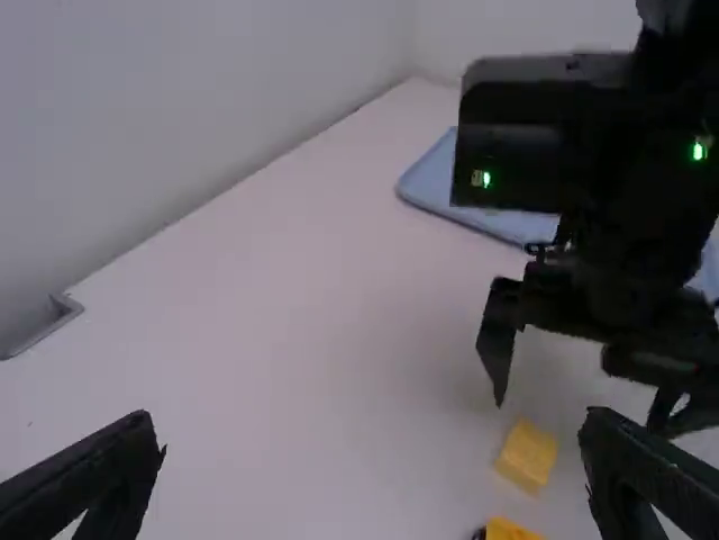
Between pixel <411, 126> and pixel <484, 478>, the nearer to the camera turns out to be pixel <484, 478>.
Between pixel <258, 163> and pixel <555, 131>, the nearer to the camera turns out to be pixel <555, 131>.
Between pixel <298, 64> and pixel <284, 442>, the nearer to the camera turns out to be pixel <284, 442>.
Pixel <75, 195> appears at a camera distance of 0.373m.
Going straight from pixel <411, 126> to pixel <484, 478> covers 0.570m.
